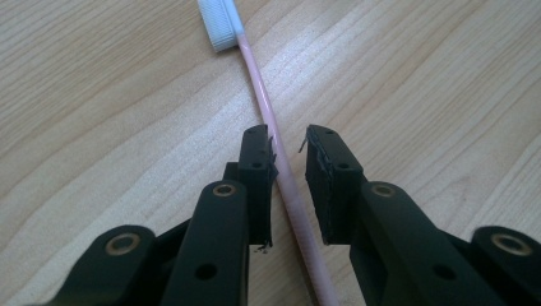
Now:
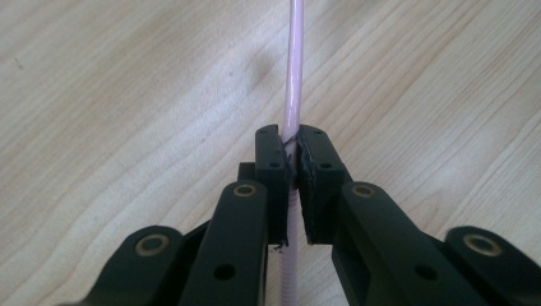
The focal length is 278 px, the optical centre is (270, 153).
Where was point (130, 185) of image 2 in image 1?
[96, 151]
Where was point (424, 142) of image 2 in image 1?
[445, 120]
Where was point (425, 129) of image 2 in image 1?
[446, 106]
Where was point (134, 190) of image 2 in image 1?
[99, 157]
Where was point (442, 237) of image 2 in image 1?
[468, 236]
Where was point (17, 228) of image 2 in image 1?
out of view
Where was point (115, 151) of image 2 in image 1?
[82, 110]
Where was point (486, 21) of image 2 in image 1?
out of view
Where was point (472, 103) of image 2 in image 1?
[498, 81]
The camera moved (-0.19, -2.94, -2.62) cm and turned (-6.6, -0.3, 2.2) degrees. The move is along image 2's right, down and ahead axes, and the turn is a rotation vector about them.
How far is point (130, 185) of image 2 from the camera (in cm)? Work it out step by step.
Same point in image 1: (96, 151)
Lens distortion: small
Corrected for the turn = (96, 151) rotated by (6.6, 0.3, -2.2) degrees = (96, 126)
Disparity in y = 126 - 185 = -59 px
Pixels from centre = 126 - 153 = -27 px
Depth = (focal length * move down - pixels from centre * move ahead) / disparity = (278 * (-2.94) - (-27) * (-2.62)) / (-59) = (-817.32 - 70.74) / (-59) = -888.06 / (-59) = 15.1 cm
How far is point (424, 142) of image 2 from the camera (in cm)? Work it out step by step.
Same point in image 1: (445, 120)
Lens distortion: small
Corrected for the turn = (445, 120) rotated by (6.6, 0.3, -2.2) degrees = (449, 80)
Disparity in y = 80 - 142 = -62 px
Pixels from centre = 80 - 153 = -73 px
Depth = (focal length * move down - pixels from centre * move ahead) / disparity = (278 * (-2.94) - (-73) * (-2.62)) / (-62) = (-817.32 - 191.26) / (-62) = -1008.58 / (-62) = 16.3 cm
